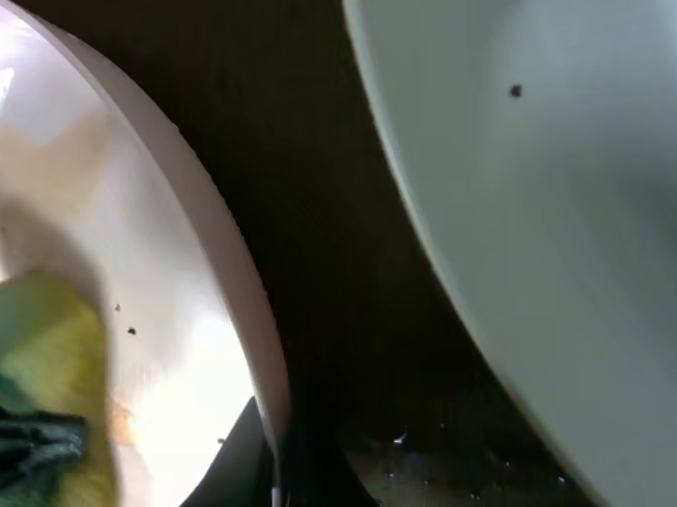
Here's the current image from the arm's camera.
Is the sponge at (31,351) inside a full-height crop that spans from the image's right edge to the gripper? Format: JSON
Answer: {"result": "no"}
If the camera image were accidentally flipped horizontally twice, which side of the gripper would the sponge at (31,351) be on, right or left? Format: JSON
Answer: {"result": "left"}
